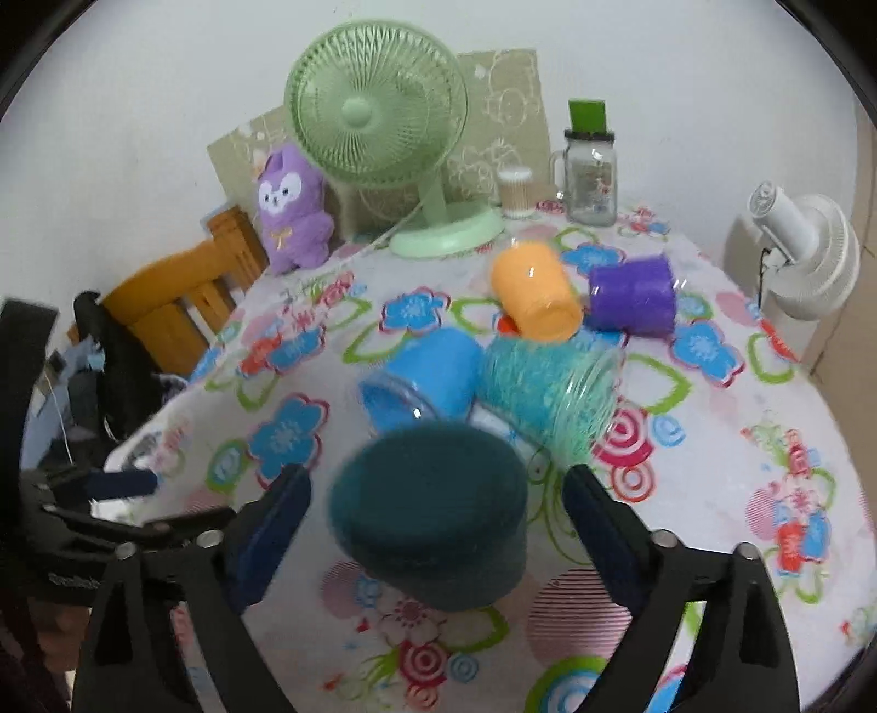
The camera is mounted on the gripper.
Operator: Work out which of the dark teal cup at (427, 506) and the green glittery cup at (555, 392) is closer to the camera.
Robot: The dark teal cup
Operator: How wide is the green glittery cup at (555, 392), so I know how far to open the claw? Round it.
Robot: 0.06 meters
Operator: Which is closer: the purple cup at (631, 295), the blue cup at (431, 382)?
Robot: The blue cup
Operator: Give an estimate of the distance between the green desk fan at (376, 95) and the blue cup at (431, 382). Round it.
Robot: 0.30 meters
